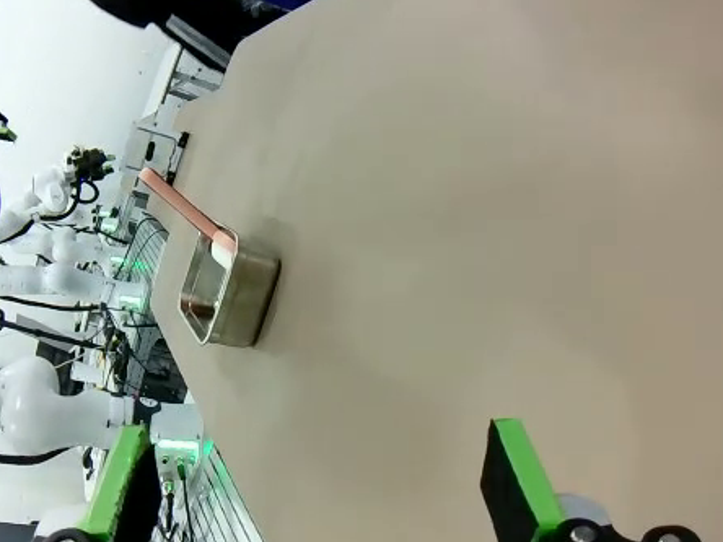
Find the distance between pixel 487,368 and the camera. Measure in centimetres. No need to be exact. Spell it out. Thirty-three centimetres
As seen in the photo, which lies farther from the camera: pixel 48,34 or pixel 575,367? Pixel 48,34
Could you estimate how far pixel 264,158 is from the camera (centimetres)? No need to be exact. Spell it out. Seventy-eight centimetres
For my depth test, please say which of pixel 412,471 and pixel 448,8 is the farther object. Pixel 448,8
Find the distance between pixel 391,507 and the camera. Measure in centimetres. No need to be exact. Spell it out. Thirty-seven centimetres
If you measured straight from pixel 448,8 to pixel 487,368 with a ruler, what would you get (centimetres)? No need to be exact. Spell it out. Thirty-two centimetres
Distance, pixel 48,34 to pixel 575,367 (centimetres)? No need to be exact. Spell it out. Five hundred twenty-seven centimetres
